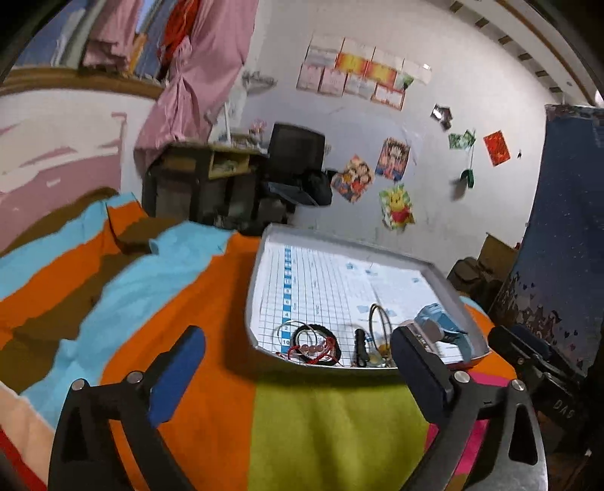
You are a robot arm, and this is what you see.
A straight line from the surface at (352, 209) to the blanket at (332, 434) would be 1.95 metres long.
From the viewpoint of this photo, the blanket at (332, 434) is 0.18 metres away.
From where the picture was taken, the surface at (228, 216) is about 2.09 metres away.
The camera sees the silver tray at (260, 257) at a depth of 0.30 metres.
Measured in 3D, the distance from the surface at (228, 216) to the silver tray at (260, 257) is 1.93 metres.
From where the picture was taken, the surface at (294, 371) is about 0.20 metres away.
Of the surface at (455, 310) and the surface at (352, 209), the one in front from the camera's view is the surface at (455, 310).
